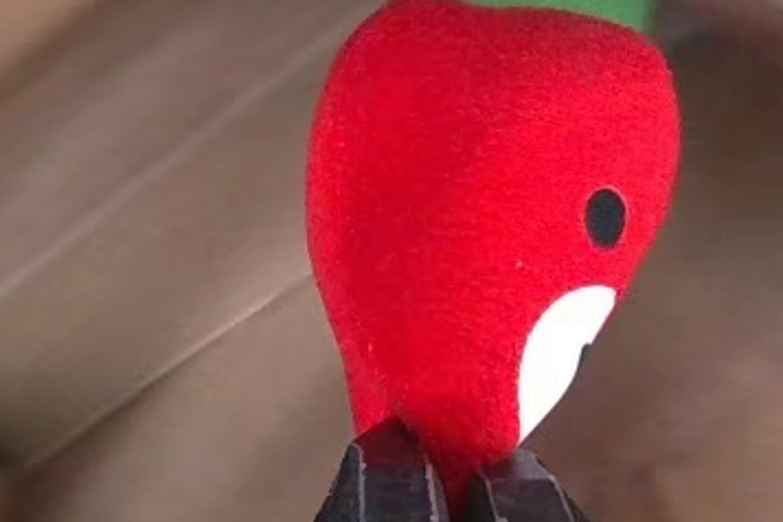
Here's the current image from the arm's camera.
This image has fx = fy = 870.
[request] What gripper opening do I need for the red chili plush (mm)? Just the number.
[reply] 38
